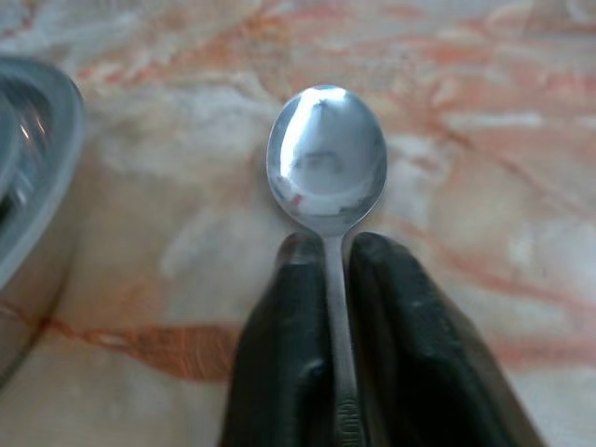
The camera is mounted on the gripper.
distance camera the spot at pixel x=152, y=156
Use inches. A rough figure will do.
6 in
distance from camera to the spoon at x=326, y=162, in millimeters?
130 mm
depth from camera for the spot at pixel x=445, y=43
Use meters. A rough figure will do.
0.20 m
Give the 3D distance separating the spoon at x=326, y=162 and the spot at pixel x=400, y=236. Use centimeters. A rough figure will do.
4 cm
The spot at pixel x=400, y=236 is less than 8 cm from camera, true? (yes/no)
no
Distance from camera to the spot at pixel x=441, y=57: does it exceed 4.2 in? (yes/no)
yes
